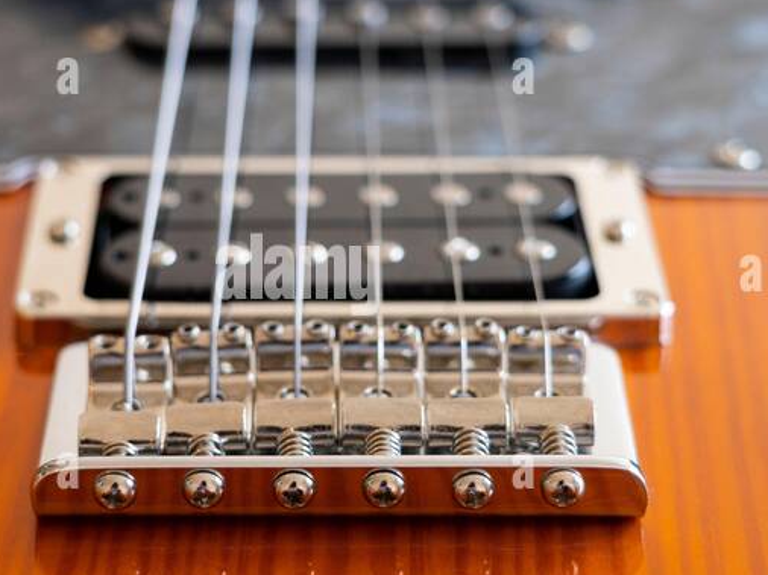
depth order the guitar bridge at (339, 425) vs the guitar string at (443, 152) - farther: the guitar string
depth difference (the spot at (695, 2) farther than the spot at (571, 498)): 4.9 inches
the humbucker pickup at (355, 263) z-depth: 15.6 inches
